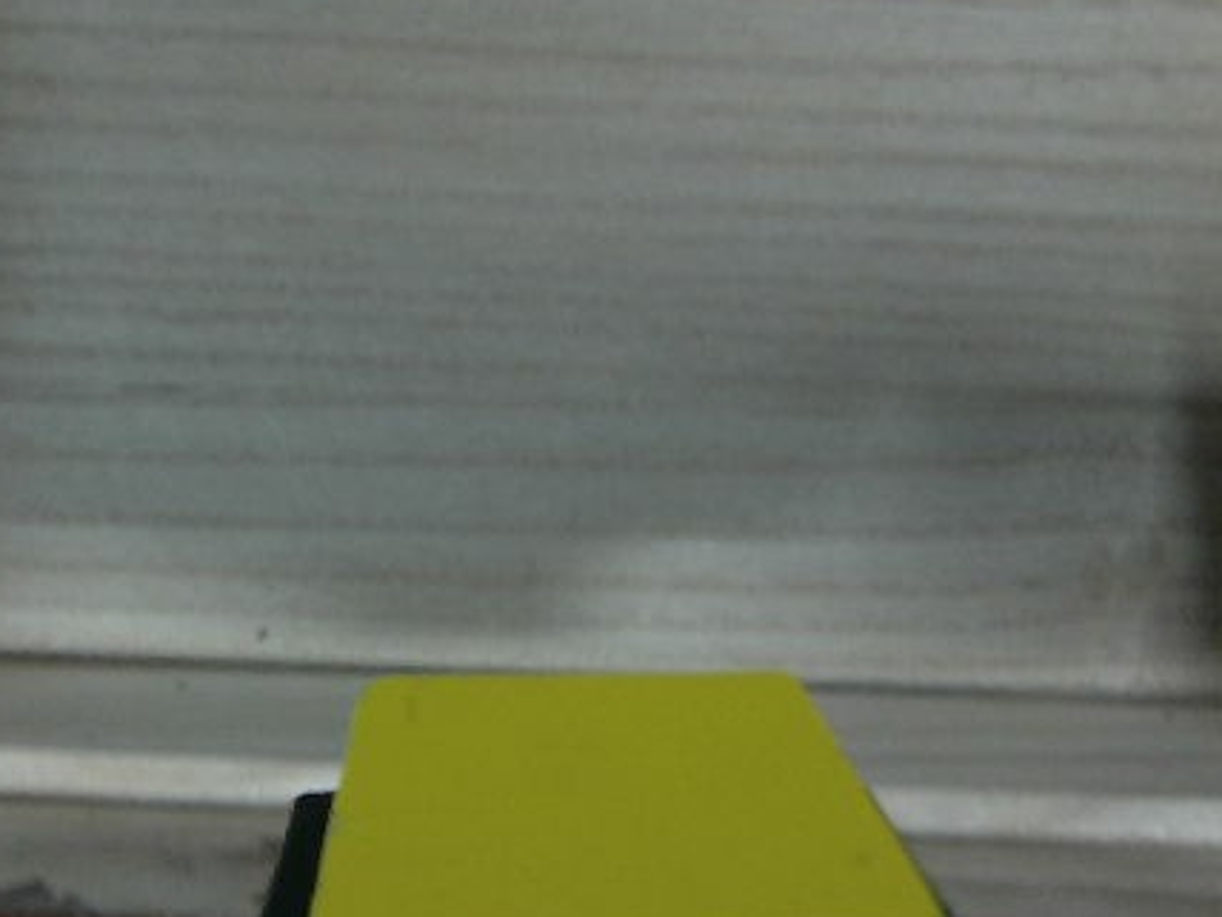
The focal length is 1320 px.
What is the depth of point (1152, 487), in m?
0.218
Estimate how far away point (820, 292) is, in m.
0.214
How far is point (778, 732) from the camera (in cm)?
13.9
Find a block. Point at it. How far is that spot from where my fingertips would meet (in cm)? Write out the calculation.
Where the fingertips would meet: at (578, 858), depth ≈ 16.0 cm
Block: at (586, 867), depth ≈ 11.5 cm
Forward = object depth − fingertip depth = 11.5 − 16.0 = -4.5 cm
Right of the fingertips ≈ -0.3 cm
Down from the fingertips ≈ -1.6 cm
Straight-line distance = √(forward² + right² + down²) = √((-4.5)² + (-0.3)² + (-1.6)²) = 4.8 cm
